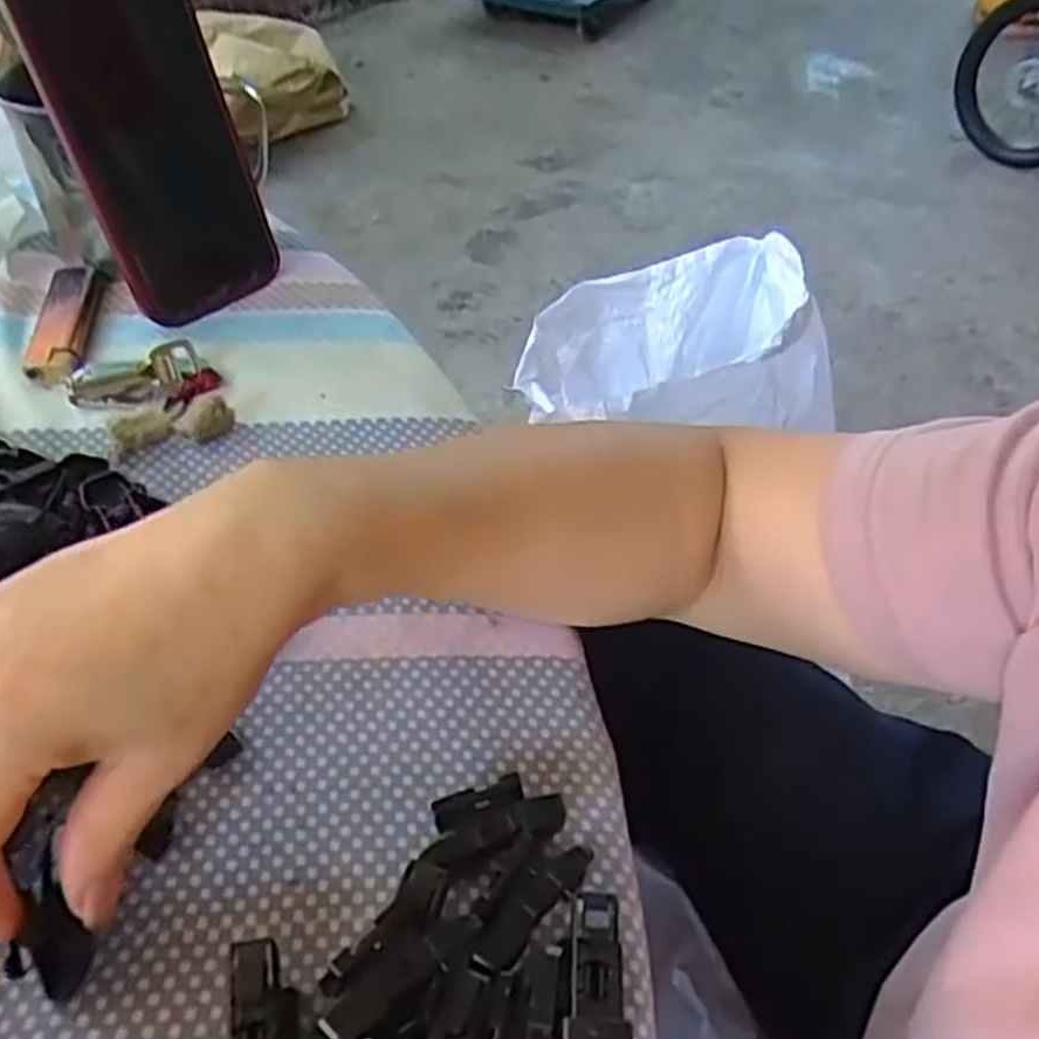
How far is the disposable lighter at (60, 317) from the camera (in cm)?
43.0
